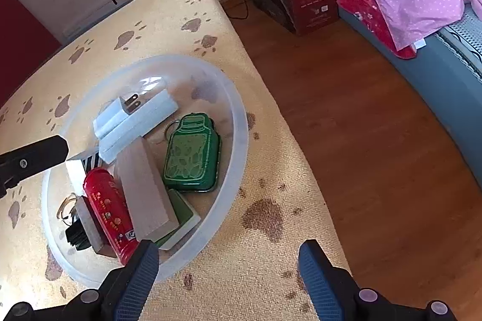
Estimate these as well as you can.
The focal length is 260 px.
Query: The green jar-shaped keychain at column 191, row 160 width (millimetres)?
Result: Looks like 43 millimetres.
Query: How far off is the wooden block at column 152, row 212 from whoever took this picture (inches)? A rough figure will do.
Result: Looks like 7 inches.
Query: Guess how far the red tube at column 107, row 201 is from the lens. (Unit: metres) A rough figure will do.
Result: 0.19 metres or so.
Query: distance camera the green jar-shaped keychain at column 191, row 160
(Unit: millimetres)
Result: About 198 millimetres.
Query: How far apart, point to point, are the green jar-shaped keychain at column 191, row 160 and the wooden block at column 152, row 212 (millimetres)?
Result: Roughly 51 millimetres.
